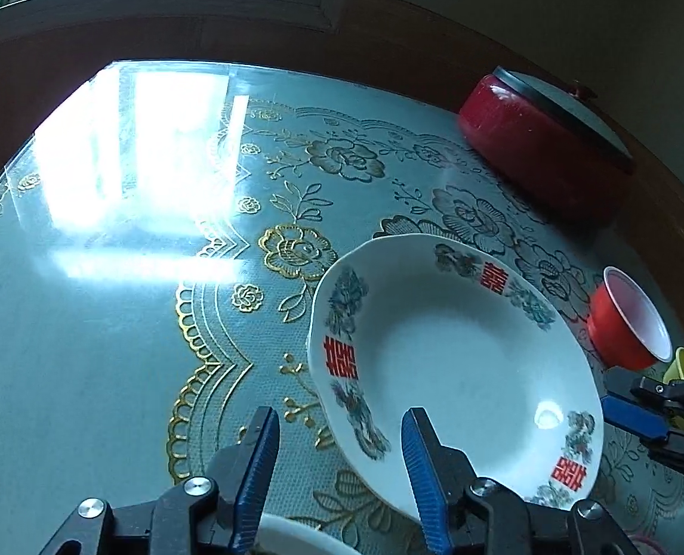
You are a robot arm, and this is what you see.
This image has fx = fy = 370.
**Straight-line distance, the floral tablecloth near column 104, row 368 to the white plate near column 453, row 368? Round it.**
20 centimeters

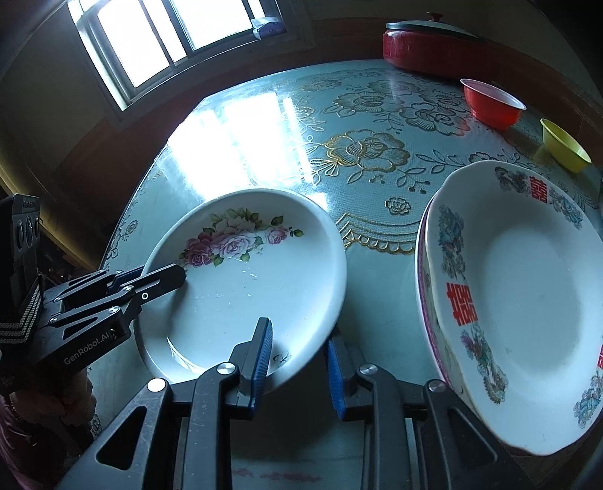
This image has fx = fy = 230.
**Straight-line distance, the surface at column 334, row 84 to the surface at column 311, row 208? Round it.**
41 centimeters

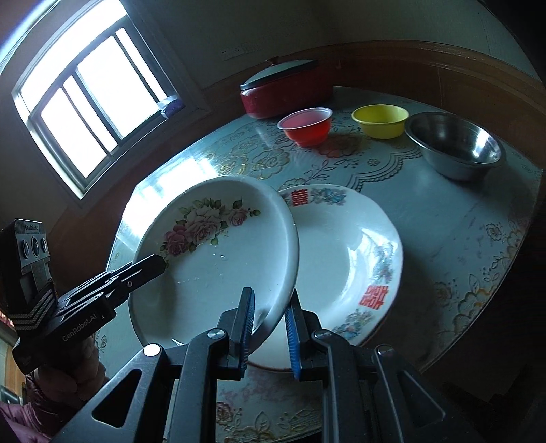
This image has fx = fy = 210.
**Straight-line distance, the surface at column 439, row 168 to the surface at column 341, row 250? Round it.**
19 centimeters

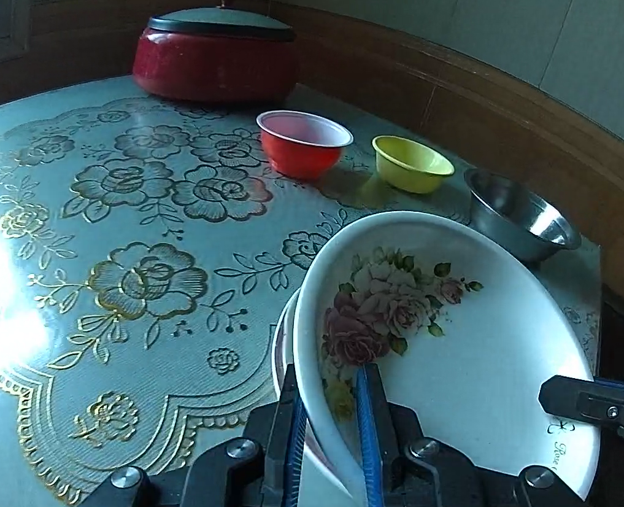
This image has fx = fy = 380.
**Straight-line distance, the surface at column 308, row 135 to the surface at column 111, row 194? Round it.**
25 centimeters

